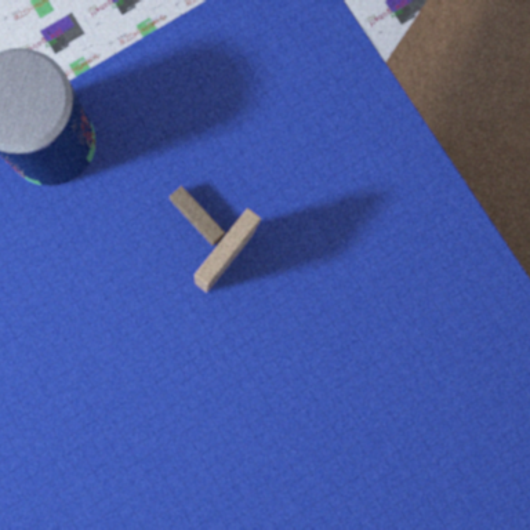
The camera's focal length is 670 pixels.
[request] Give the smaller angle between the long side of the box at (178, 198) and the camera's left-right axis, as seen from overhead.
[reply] 47 deg
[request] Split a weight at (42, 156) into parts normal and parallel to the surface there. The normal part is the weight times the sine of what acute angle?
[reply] 0 deg
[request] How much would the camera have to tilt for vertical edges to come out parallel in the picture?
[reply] 82 deg
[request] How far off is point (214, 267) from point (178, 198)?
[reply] 9.5 cm
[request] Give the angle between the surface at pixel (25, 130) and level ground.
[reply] 0 deg
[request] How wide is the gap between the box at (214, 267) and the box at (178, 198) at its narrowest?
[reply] 0.6 cm
